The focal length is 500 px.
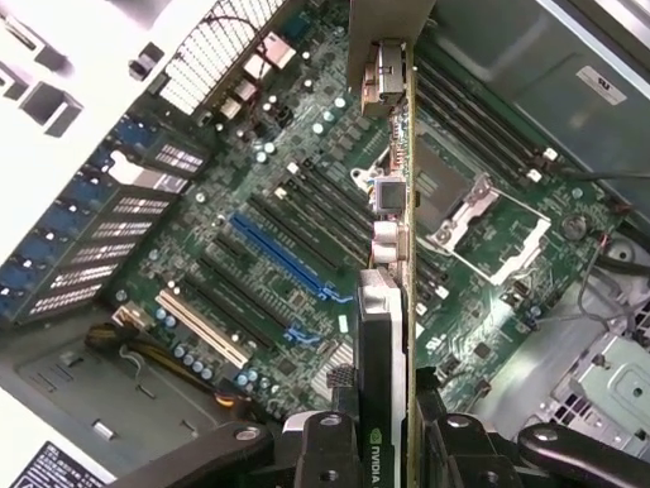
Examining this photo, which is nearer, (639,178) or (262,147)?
(639,178)

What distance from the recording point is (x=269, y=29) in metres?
0.363

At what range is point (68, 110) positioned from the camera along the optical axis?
0.380 metres

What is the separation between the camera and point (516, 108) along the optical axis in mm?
380

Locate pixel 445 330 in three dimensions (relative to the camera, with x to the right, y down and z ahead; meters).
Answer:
(0.097, 0.069, 0.396)

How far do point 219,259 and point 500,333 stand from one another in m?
0.232

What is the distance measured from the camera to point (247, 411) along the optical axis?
0.354 metres

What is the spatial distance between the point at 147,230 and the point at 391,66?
11.52 inches

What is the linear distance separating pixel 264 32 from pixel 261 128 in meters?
0.071

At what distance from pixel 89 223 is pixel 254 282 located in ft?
0.460

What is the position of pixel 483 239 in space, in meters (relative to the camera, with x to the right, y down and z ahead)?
(0.127, -0.004, 0.392)

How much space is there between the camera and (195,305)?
40.0cm

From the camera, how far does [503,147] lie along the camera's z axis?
0.387 meters

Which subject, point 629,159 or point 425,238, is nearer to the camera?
point 629,159

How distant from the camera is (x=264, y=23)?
353 millimetres

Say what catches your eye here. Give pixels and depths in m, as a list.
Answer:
- CPU socket [458,196]: 0.389 m
- green motherboard [331,139]: 0.392 m
- gpu [383,304]: 0.137 m

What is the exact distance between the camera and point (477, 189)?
386 mm

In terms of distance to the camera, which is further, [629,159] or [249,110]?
[249,110]
